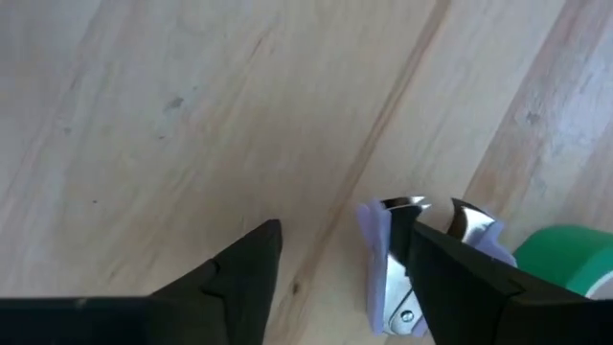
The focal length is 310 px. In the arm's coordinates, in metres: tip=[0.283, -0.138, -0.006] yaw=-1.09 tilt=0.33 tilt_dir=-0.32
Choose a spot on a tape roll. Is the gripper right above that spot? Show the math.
Tape roll: pixel (565, 254)
Spot straight below the gripper: (337, 229)
Gap right in the picture ≈ 0.080 m
Gap up in the picture ≈ -0.009 m
Picture right, in the arm's axes = (cos(yaw), sin(yaw)) = (cos(-1.09), sin(-1.09)) = (0.462, -0.887)
Picture up, in the arm's axes = (-sin(yaw), cos(yaw)) = (0.887, 0.462)
Move = gap right × picture right + gap up × picture up = 0.080 × (0.462, -0.887) + (-0.009) × (0.887, 0.462) = (0.029, -0.075) m
Target = tip + move = (0.283, -0.138) + (0.029, -0.075) = (0.312, -0.213) m
Distance to move = √(0.029² + (-0.075)²) = 0.080 m
Lined up (within 0.02 m)? 0.080 ≥ 0.02, so no
